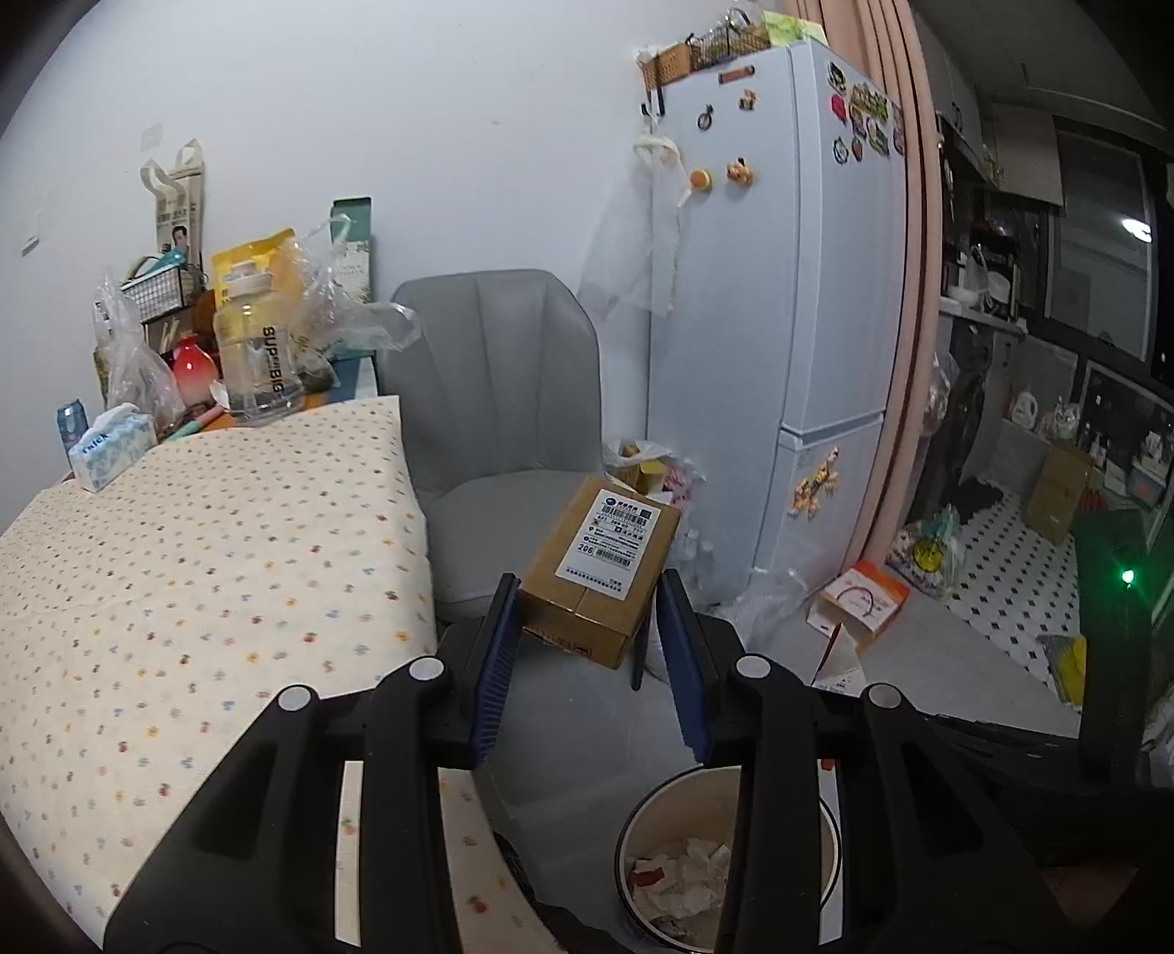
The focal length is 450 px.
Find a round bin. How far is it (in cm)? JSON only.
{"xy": [695, 803], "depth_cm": 43.3}
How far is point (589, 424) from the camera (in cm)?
100.4
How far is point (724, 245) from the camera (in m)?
0.885
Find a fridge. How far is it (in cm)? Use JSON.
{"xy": [772, 352], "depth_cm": 86.7}
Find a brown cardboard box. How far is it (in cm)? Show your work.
Location: (588, 584)
Endpoints: (541, 545), (653, 592)
Size in the image = √((653 − 541)² + (592 − 545)²) = 121 px
Actual size ≈ 3.2 cm
Depth = focal length × actual size ÷ size in the image = 450 × 3.2 ÷ 121 = 11.9 cm
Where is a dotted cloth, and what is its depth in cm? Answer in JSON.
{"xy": [242, 564], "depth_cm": 24.5}
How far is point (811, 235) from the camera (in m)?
0.693
